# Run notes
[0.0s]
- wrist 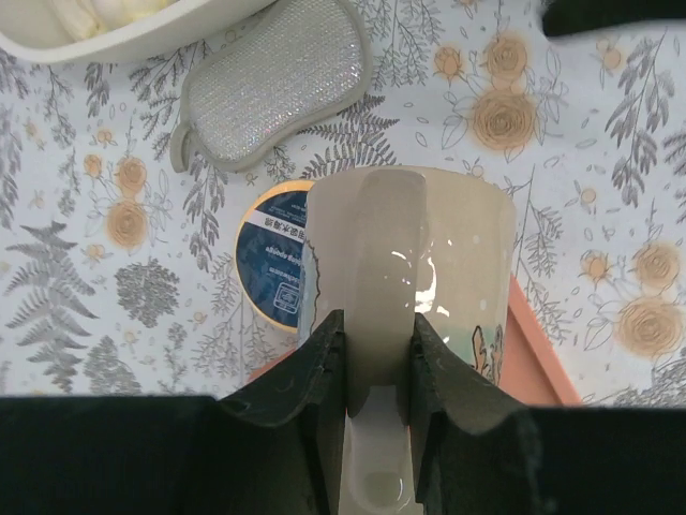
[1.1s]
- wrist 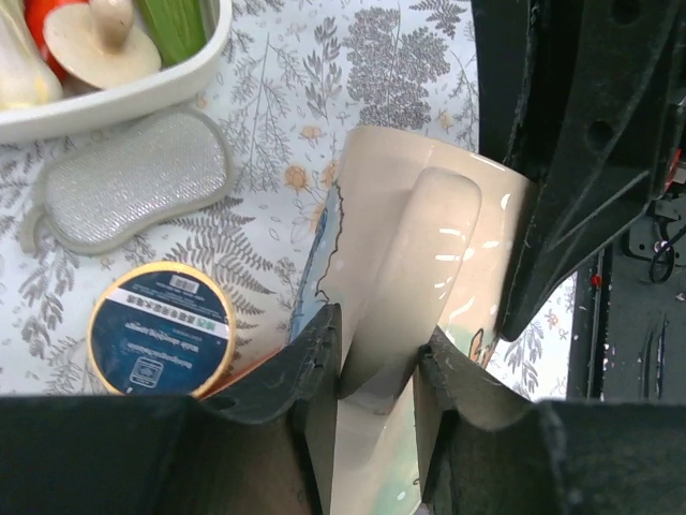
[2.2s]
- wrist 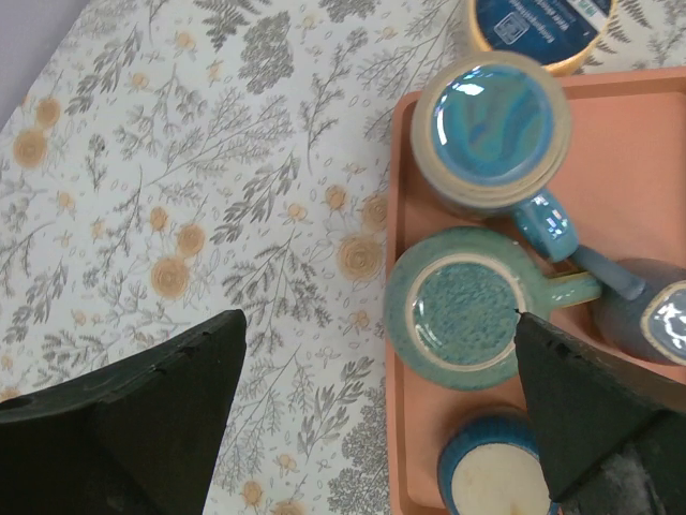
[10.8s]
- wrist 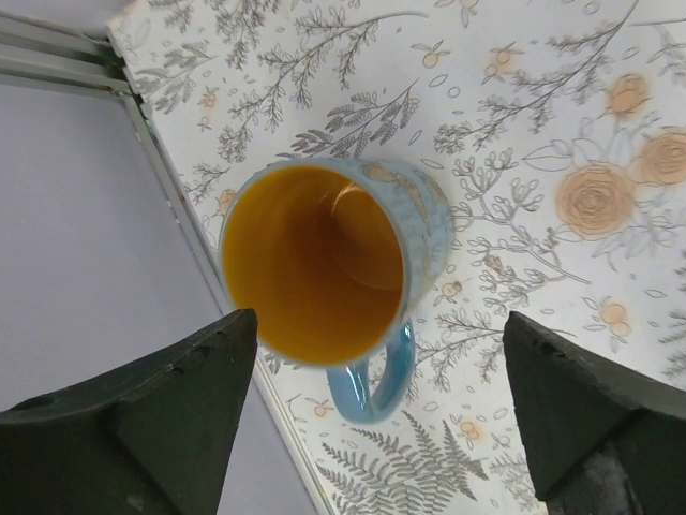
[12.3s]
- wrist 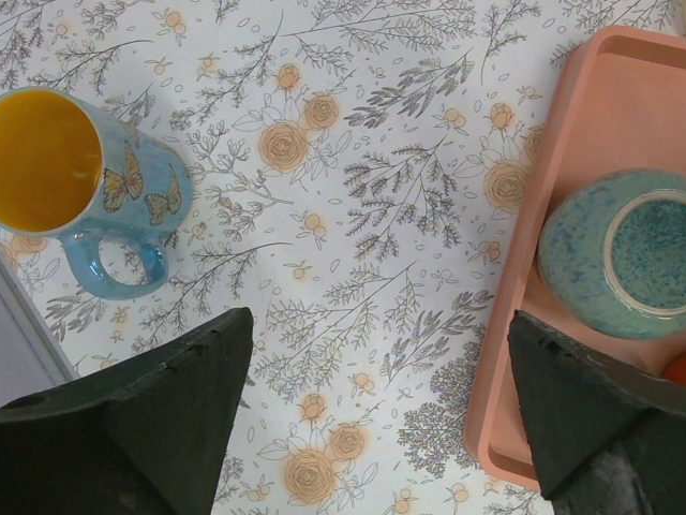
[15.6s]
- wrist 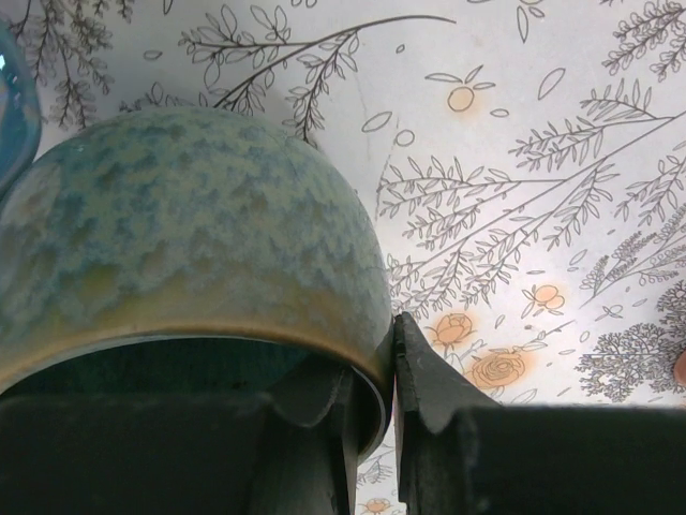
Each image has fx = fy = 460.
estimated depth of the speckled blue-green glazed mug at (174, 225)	90 mm
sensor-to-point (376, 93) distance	150 mm
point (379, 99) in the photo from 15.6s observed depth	151 mm
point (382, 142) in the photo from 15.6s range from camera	160 mm
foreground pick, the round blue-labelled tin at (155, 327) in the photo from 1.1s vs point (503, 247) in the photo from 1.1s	point (503, 247) in the photo from 1.1s
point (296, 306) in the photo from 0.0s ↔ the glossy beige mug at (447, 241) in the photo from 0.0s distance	187 mm
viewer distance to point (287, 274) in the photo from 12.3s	374 mm
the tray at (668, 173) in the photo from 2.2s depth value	311 mm
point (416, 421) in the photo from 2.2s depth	360 mm
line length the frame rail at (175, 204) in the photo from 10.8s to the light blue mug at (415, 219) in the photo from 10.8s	233 mm
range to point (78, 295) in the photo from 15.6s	84 mm
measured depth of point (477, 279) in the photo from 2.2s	269 mm
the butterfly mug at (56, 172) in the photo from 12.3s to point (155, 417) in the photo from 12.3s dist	320 mm
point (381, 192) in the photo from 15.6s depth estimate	171 mm
